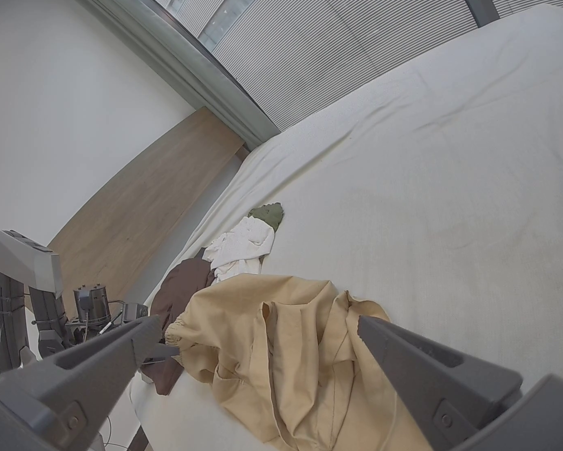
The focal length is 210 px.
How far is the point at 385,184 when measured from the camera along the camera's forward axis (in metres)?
0.365

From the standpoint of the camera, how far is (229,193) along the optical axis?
1.036 m

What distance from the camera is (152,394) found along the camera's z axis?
0.358 metres

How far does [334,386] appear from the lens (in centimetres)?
19.8

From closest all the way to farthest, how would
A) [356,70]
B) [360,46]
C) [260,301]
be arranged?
1. [260,301]
2. [360,46]
3. [356,70]

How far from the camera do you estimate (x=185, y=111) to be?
1.239 meters

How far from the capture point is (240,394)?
0.824 ft

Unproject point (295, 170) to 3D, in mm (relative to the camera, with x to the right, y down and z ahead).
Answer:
(46, -172, 651)

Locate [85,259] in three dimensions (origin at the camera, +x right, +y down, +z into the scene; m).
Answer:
(-0.802, 0.156, 0.652)

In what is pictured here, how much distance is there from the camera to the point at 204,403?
28.0 centimetres

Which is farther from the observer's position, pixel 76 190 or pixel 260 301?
pixel 76 190

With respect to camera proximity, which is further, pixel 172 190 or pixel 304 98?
pixel 304 98

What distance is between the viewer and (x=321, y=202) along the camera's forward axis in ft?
1.538

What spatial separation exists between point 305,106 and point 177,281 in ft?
3.985

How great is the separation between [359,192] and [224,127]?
122.7cm

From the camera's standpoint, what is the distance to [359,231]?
340 mm

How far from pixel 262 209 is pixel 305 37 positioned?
3.459ft

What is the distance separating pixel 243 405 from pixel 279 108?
4.777ft

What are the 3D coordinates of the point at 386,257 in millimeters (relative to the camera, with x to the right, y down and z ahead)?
(145, 44, 277)

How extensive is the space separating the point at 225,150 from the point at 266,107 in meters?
0.408

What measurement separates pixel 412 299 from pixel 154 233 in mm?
1002

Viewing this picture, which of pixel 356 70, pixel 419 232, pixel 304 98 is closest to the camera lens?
pixel 419 232

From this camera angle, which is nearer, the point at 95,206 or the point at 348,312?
the point at 348,312
